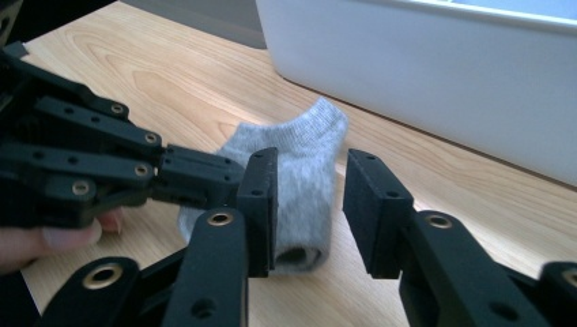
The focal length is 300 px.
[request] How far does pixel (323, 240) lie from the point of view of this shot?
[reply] about 10.3 cm
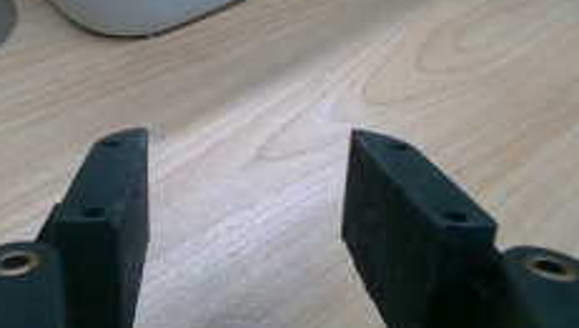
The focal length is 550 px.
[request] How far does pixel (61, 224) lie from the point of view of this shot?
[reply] about 6.8 cm
